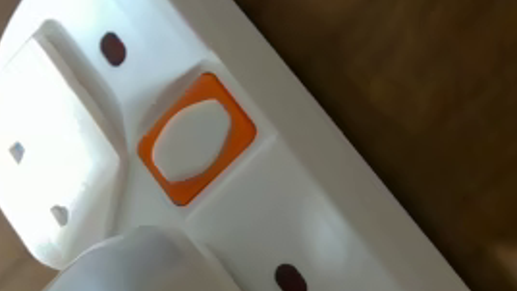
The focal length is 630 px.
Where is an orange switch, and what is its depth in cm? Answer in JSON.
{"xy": [203, 132], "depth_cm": 11.0}
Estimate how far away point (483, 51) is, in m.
0.10
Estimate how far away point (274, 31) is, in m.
0.12
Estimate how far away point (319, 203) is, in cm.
10.5
